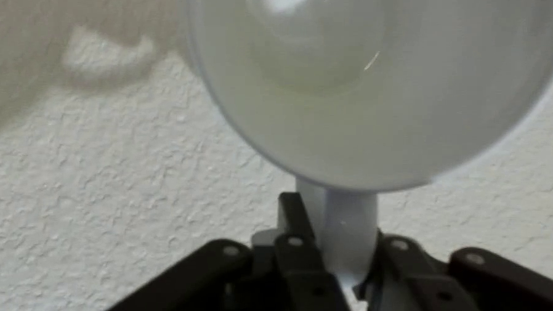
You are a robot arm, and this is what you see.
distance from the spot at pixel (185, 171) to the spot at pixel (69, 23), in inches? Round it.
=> 4
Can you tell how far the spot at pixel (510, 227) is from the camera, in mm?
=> 289
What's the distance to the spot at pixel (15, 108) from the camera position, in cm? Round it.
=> 26
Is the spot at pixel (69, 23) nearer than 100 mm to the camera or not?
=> no
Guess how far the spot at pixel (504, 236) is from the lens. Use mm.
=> 287
